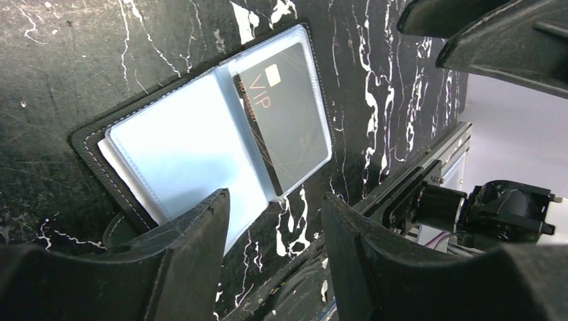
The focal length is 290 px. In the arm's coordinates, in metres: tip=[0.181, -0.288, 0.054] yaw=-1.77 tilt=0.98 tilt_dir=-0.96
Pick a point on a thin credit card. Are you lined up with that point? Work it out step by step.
Thin credit card: pixel (274, 88)
Where the gripper would land if lowered straight down: (234, 184)
Error right in the image ≈ 0.025 m
Error up in the image ≈ 0.055 m
Image right, in the arm's axes = (cos(yaw), sin(yaw)) = (cos(-1.77), sin(-1.77)) = (-0.198, -0.980)
Image up, in the arm's axes = (-sin(yaw), cos(yaw)) = (0.980, -0.198)
Move = error right · image right + error up · image up = 0.025 · (-0.198, -0.980) + 0.055 · (0.980, -0.198) = (0.049, -0.035) m
New position = tip + move = (0.181, -0.288) + (0.049, -0.035) = (0.230, -0.323) m
Distance to move = √(0.049² + (-0.035)²) = 0.060 m
Lined up (within 0.02 m)? 0.060 ≥ 0.02, so no
